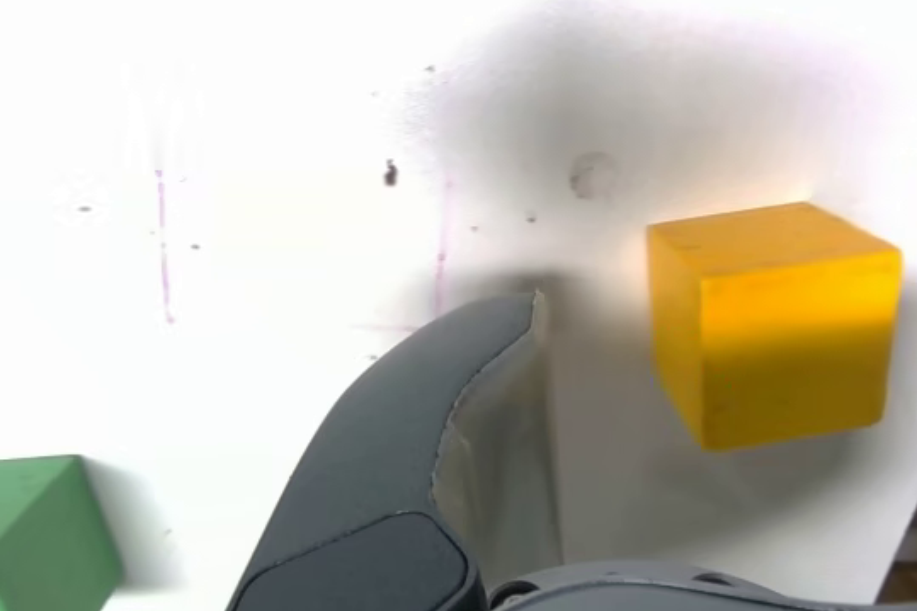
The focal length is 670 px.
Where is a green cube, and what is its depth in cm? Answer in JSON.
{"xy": [58, 555], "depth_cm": 15.7}
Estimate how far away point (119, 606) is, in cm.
19.0
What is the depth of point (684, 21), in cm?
14.1
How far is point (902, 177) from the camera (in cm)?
16.2
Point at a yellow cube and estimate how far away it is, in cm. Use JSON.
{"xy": [773, 300], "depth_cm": 13.0}
